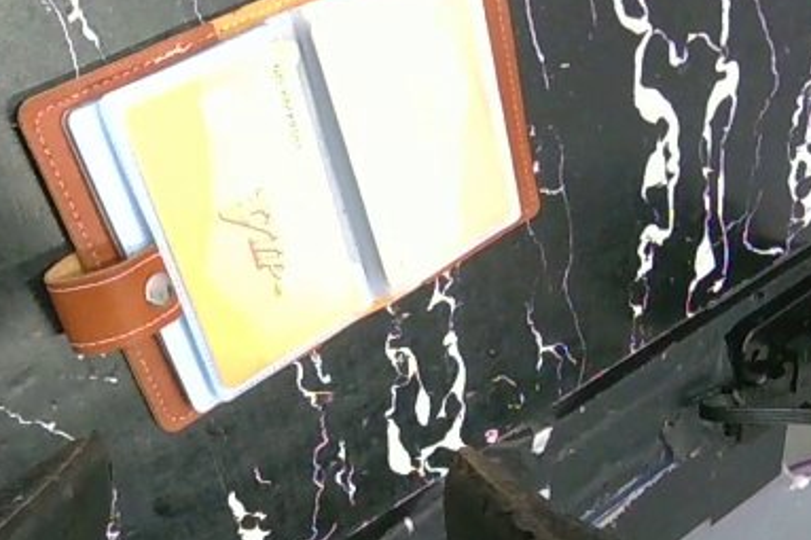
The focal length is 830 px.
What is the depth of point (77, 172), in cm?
20.9
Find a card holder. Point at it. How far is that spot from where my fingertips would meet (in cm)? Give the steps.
Where the fingertips would meet: at (273, 456), depth ≈ 14.9 cm
Card holder: at (121, 293), depth ≈ 21.2 cm
Ahead = object depth - fingertip depth = 21.2 - 14.9 = 6.3 cm
Right of the fingertips ≈ -3.9 cm
Down from the fingertips ≈ -3.4 cm
Distance = sqrt(ahead^2 + right^2 + down^2) = sqrt(6.3^2 + (-3.9)^2 + (-3.4)^2) = 8.2 cm
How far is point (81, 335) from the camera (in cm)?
21.4
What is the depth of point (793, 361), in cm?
42.5
